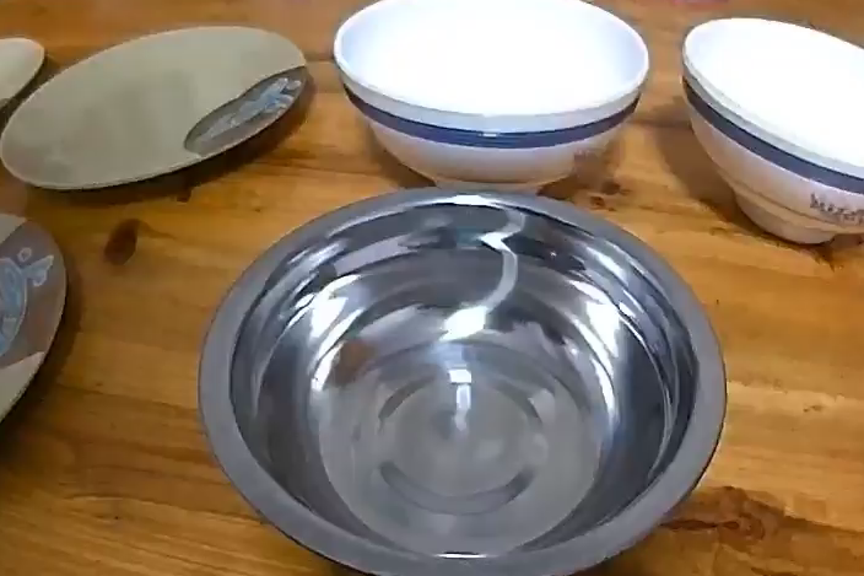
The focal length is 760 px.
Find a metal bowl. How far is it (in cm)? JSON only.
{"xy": [448, 386], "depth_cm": 22.4}
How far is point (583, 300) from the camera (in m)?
0.214
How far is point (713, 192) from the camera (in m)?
0.286
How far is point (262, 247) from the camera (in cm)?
27.4
